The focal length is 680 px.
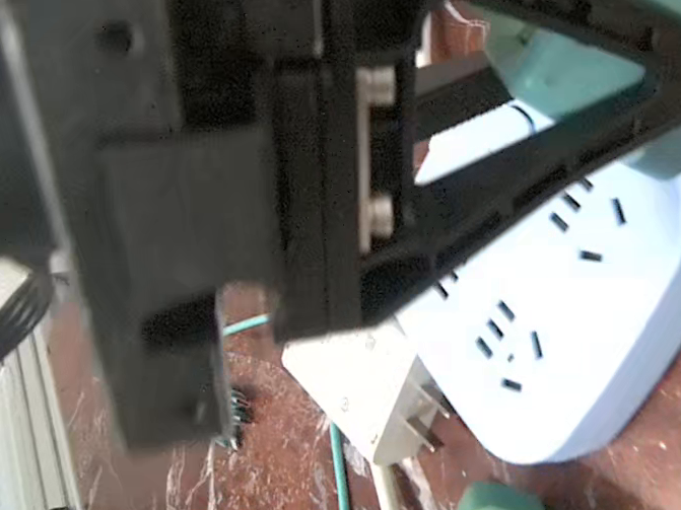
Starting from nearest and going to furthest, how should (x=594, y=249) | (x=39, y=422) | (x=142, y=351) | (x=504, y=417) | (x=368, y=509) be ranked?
1. (x=142, y=351)
2. (x=594, y=249)
3. (x=504, y=417)
4. (x=368, y=509)
5. (x=39, y=422)

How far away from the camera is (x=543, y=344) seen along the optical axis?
184 millimetres

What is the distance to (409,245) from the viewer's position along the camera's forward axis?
10.8cm

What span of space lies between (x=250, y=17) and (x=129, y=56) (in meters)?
0.016

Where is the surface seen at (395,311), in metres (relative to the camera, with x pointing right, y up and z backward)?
(0.010, -0.008, -0.112)

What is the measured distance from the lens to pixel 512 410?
0.191m

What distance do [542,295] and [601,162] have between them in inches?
2.92

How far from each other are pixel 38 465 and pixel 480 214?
0.546 meters

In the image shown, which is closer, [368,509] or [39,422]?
[368,509]

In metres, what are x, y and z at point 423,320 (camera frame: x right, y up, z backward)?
(0.028, -0.020, -0.225)

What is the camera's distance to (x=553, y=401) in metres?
0.179

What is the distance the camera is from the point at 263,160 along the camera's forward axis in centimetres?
8.2

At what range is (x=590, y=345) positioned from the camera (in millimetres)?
171

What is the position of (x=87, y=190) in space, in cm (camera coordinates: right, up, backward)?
(-2.4, 0.7, -7.9)

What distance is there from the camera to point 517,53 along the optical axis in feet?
0.393

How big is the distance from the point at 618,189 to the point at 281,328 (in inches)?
4.03

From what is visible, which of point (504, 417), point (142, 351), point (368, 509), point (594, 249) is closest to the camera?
point (142, 351)

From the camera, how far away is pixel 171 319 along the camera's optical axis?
3.67 inches

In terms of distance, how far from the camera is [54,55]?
0.234 feet

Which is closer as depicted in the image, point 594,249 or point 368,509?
point 594,249

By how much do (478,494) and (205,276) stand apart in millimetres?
146

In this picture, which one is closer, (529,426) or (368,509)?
(529,426)
